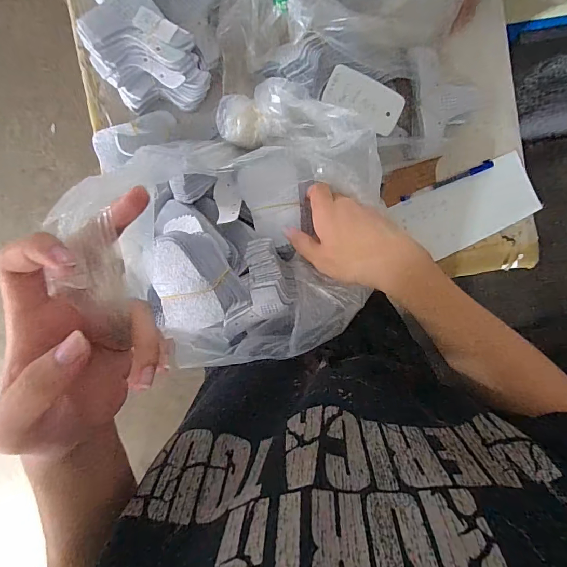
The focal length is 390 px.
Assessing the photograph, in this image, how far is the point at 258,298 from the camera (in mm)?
472

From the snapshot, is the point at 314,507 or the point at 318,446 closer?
the point at 314,507

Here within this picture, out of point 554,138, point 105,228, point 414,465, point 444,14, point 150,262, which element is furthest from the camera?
point 554,138

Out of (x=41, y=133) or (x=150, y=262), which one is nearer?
(x=150, y=262)

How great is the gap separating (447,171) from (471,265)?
5.67 inches

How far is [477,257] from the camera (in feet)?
1.909

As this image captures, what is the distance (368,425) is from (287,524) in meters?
0.105

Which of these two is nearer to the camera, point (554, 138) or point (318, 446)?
point (318, 446)

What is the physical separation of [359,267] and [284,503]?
199mm

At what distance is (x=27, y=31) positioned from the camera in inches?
51.42

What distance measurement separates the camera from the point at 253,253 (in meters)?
0.453

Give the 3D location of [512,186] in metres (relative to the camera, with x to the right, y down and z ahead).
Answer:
(0.340, -0.144, 0.574)

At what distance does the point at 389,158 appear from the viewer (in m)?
0.527

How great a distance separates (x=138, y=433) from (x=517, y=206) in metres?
0.599

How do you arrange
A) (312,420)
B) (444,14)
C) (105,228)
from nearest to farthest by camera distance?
(105,228) → (312,420) → (444,14)

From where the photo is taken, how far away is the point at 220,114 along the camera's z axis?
18.40 inches

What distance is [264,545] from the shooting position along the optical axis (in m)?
0.220

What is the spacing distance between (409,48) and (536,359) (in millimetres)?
395

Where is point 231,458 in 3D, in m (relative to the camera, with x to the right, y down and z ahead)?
(-0.041, 0.139, 0.307)

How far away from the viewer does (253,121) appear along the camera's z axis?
0.459m

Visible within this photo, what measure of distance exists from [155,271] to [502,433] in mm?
337

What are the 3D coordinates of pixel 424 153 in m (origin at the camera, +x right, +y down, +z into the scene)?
(0.189, -0.174, 0.518)

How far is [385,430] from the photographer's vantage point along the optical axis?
302mm
